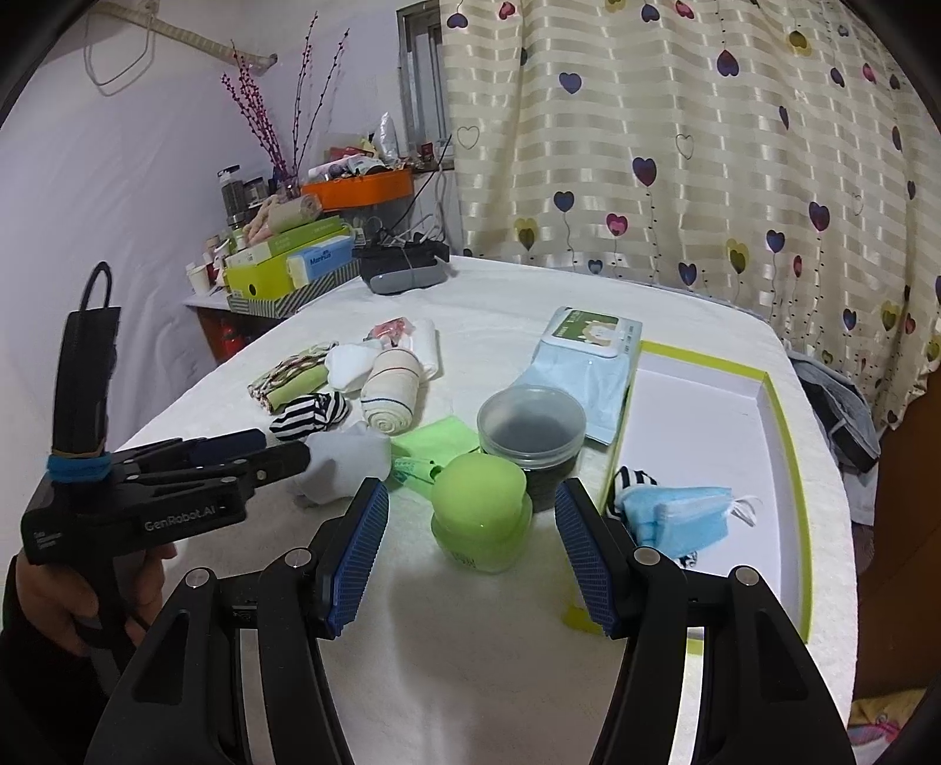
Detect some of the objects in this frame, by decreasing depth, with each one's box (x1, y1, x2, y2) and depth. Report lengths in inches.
1. orange plastic basket: [301, 168, 413, 211], 29.9 in
2. green cloth: [266, 364, 329, 413], 14.1 in
3. black striped cloth: [270, 391, 350, 441], 11.8 in
4. rolled bandage: [361, 348, 423, 435], 11.4 in
5. green cloth: [391, 415, 479, 500], 11.0 in
6. wet wipes pack: [514, 307, 642, 445], 10.4 in
7. clear plastic container: [477, 385, 586, 512], 8.6 in
8. black striped cloth: [606, 466, 658, 525], 8.4 in
9. green jar: [431, 453, 532, 573], 6.8 in
10. blue face mask: [614, 485, 756, 559], 6.3 in

